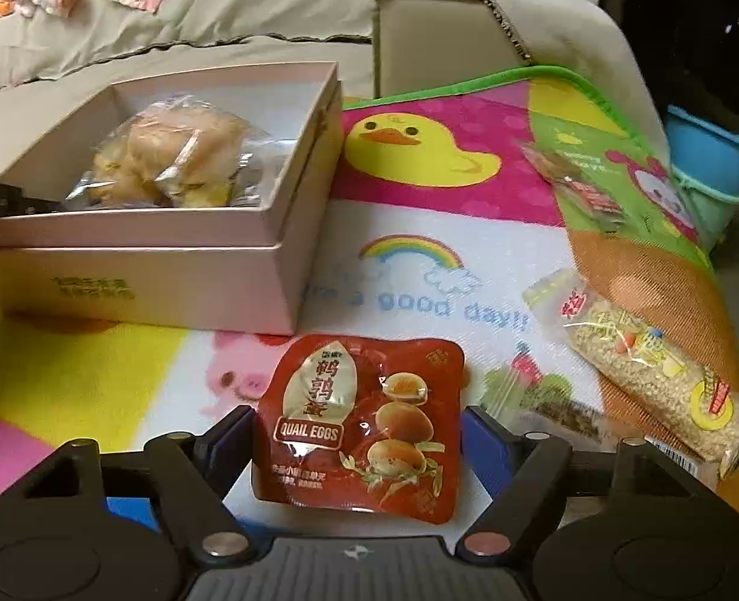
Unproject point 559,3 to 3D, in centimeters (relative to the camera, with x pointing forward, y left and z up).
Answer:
(32.7, -18.3, 28.3)

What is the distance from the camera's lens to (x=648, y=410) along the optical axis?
0.16 metres

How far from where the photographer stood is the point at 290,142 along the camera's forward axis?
0.33m

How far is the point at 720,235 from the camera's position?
0.91 meters

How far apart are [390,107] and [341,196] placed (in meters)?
0.16

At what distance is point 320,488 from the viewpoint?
11.8cm

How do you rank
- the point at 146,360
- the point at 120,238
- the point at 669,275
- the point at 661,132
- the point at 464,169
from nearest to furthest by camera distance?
the point at 120,238, the point at 146,360, the point at 669,275, the point at 464,169, the point at 661,132

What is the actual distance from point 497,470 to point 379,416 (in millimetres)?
40

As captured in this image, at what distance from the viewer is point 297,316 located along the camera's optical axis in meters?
0.20

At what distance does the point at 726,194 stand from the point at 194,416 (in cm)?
118.8

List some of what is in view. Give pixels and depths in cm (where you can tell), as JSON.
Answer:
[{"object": "box", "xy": [154, 270], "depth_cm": 17.3}, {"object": "long cereal bar packet", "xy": [649, 371], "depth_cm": 16.3}, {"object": "small clear packet", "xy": [547, 407]}, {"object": "red snack packet", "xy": [583, 192], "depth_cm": 27.5}]

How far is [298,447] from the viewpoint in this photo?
0.12m

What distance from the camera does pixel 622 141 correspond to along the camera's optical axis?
0.38 metres

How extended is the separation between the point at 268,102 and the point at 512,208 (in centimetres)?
19.4

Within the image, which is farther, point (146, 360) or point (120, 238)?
point (146, 360)

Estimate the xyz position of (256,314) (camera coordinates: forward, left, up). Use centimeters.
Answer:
(18.8, 4.9, -0.6)

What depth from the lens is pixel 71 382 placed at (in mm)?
176

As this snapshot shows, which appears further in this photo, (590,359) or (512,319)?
(512,319)
